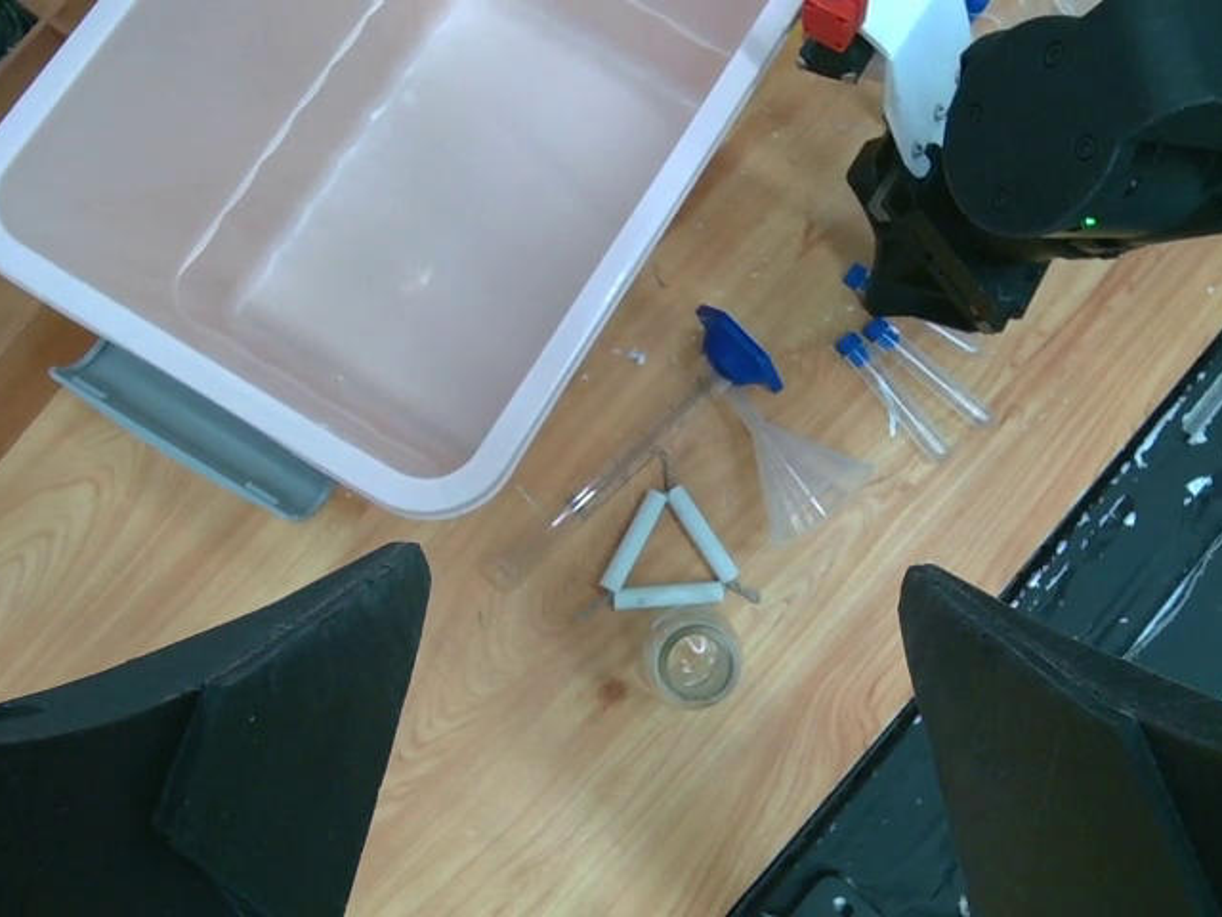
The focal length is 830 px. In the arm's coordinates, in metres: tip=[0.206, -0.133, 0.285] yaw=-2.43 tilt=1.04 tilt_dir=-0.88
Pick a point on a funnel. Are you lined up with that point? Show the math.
Funnel: pixel (814, 476)
Spot straight below the gripper: (642, 594)
Offset right in the image: about 0.089 m
Offset up in the image: about 0.063 m
Image right, in the arm's axes = (cos(yaw), sin(yaw)) = (cos(-2.43), sin(-2.43)) = (-0.757, -0.653)
Image up, in the arm's axes = (-sin(yaw), cos(yaw)) = (0.653, -0.757)
Move = offset right * image right + offset up * image up = 0.089 * (-0.757, -0.653) + 0.063 * (0.653, -0.757) = (-0.026, -0.106) m
Goal = tip + move = (0.206, -0.133) + (-0.026, -0.106) = (0.180, -0.239) m
Length of the move = sqrt((-0.026)^2 + (-0.106)^2) = 0.109 m
Lined up (within 0.02 m)? 0.109 >= 0.02, so no
